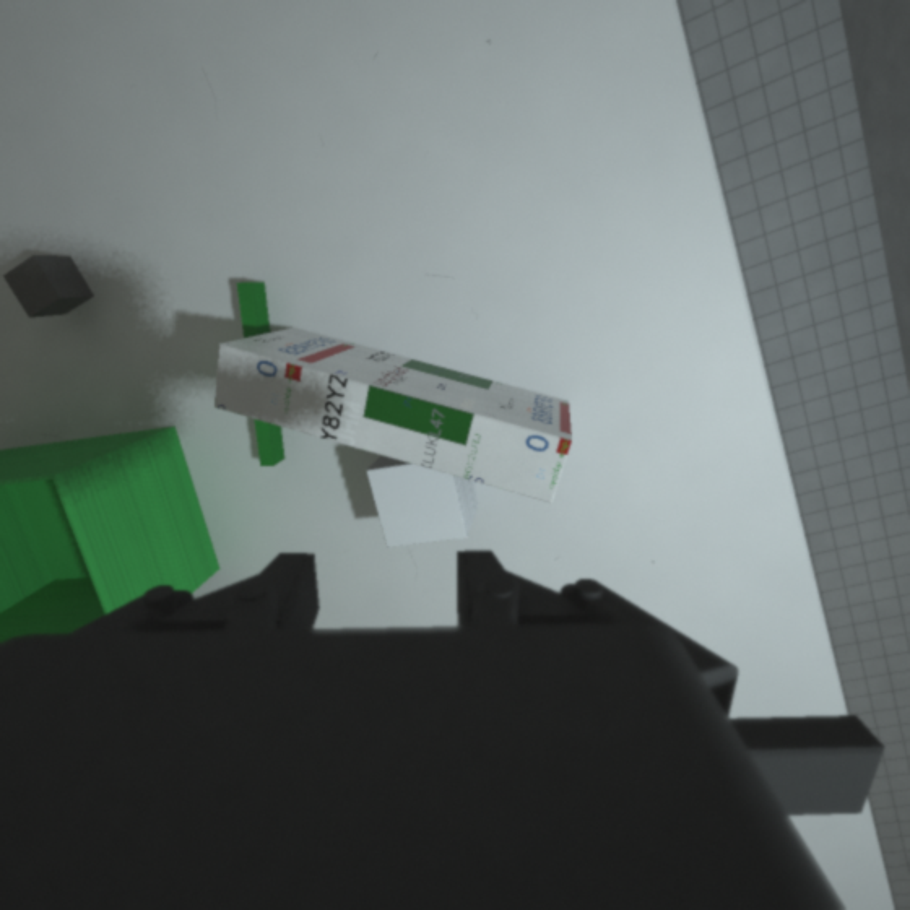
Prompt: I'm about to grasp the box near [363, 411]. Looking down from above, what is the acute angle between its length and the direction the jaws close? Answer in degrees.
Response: 13 deg

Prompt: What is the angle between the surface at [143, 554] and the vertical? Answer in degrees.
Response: 0 deg

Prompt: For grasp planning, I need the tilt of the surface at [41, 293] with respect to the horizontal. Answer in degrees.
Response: 0 deg

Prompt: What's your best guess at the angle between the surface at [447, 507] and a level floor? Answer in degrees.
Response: 0 deg

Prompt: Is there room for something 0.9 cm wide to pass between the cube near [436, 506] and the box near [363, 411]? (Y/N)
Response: N

